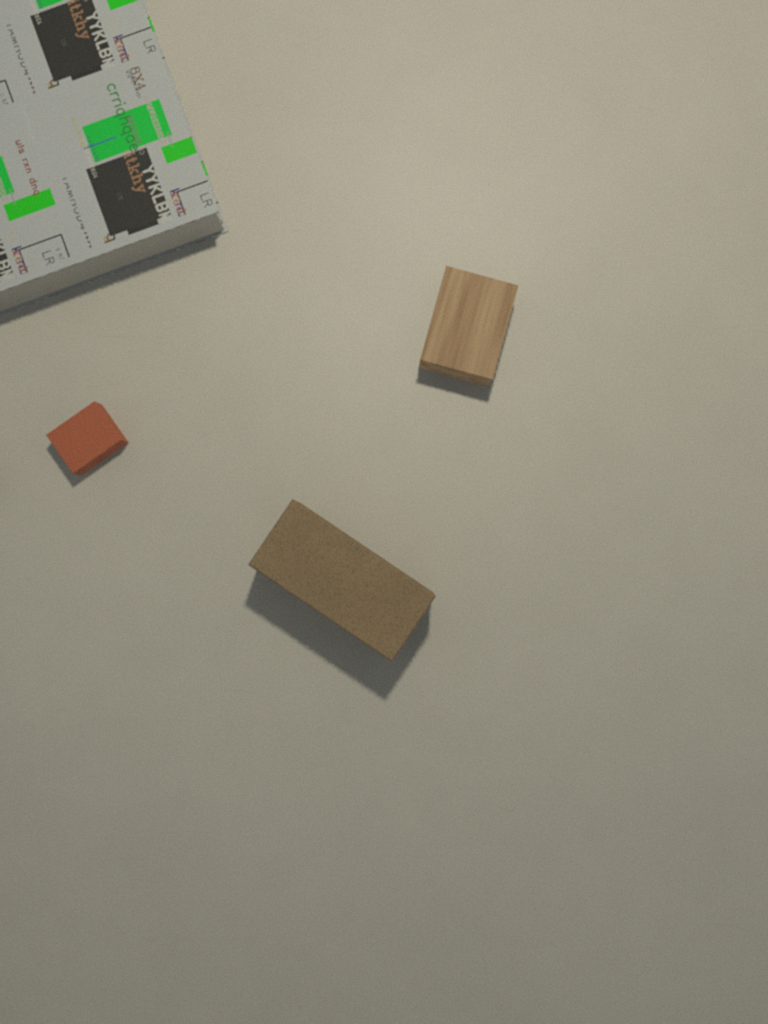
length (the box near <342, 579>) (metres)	0.083
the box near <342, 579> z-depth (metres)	0.386
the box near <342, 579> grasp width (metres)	0.037
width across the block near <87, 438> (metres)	0.032
